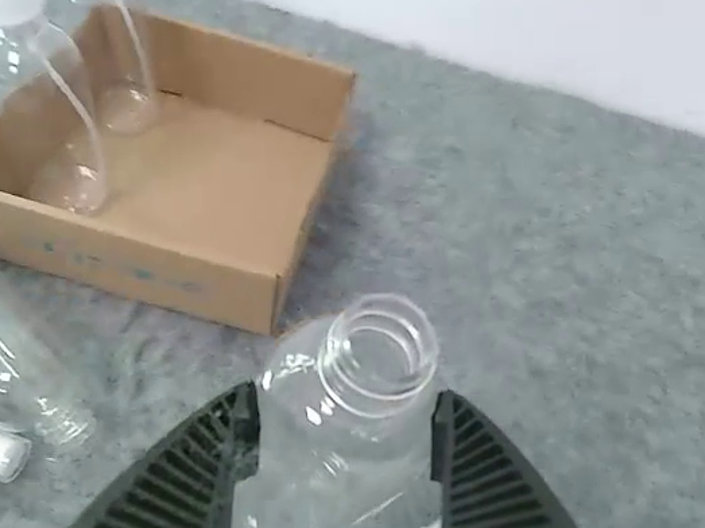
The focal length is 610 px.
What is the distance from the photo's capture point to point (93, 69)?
0.366m

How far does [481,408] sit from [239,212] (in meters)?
0.172

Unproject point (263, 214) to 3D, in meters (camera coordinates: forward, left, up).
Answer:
(0.350, 0.051, 0.028)

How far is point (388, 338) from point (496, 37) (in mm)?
394

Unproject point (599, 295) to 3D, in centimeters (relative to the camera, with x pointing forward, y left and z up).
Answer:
(35.8, -14.5, -1.9)

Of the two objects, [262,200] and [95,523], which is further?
[262,200]

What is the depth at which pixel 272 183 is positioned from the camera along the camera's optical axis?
0.367m

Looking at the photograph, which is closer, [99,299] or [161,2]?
[99,299]

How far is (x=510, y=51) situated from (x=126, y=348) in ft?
1.160

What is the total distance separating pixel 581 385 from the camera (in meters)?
0.317

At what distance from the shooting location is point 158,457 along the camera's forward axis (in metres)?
0.100

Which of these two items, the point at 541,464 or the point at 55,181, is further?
the point at 55,181

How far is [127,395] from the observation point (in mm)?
274

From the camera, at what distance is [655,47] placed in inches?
17.38

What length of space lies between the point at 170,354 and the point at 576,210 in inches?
10.65

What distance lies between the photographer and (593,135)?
456mm

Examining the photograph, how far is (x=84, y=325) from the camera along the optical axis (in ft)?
0.957

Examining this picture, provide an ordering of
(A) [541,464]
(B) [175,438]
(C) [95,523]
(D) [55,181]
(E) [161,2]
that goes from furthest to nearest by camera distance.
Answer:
(E) [161,2] > (D) [55,181] > (A) [541,464] > (B) [175,438] > (C) [95,523]

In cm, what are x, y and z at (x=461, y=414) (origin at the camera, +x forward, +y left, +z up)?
(11.8, -2.1, -3.0)

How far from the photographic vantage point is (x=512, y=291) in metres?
0.350

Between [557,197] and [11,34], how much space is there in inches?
12.56

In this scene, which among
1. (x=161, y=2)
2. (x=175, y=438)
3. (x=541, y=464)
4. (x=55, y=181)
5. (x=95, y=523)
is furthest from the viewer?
(x=161, y=2)

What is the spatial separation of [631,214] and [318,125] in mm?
215
